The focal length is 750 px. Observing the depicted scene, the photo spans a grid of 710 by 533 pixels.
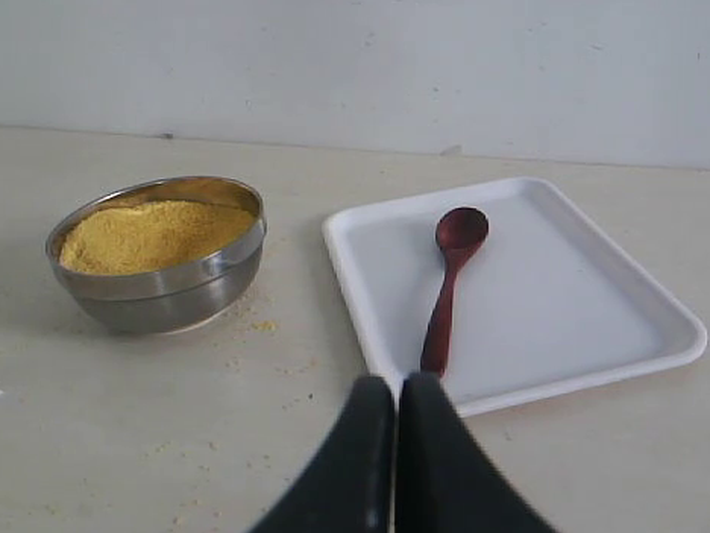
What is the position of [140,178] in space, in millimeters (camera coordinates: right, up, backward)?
(-209, 87, -745)

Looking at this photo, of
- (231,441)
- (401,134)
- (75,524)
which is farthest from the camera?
(401,134)

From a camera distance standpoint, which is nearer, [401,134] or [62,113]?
[401,134]

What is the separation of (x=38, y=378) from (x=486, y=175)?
0.391 m

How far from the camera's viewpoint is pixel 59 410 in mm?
459

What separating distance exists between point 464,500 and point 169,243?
0.482 metres

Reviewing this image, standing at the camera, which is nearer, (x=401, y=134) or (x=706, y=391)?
(x=706, y=391)

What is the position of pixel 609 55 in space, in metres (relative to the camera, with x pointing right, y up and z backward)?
(0.210, 0.174, -0.601)

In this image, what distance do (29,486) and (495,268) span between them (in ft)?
1.036

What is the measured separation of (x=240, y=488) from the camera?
388mm

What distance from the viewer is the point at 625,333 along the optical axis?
45.3 cm

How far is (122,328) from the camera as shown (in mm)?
488

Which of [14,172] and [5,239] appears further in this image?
[14,172]

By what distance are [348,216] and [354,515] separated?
53.5cm

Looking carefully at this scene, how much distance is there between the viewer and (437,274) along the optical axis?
21.02 inches

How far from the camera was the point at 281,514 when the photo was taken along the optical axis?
0.080 meters

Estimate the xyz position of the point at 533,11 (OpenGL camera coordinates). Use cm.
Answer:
(14.7, 21.1, -60.4)

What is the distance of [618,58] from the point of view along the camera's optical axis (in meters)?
0.600

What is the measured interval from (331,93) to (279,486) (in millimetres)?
435

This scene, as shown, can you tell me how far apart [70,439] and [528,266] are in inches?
12.26

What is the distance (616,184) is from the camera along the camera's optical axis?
0.622 m

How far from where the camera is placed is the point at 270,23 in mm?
698

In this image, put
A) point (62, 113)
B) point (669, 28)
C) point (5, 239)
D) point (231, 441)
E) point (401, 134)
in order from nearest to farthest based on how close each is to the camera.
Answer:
point (231, 441) < point (669, 28) < point (5, 239) < point (401, 134) < point (62, 113)
